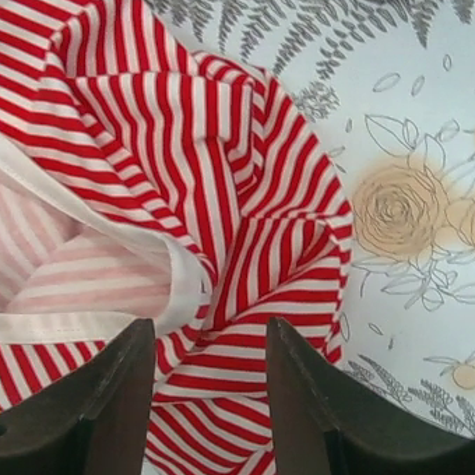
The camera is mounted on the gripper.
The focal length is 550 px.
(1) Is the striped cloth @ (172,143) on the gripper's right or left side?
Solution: Left.
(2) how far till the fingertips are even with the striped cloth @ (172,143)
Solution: 88 mm.
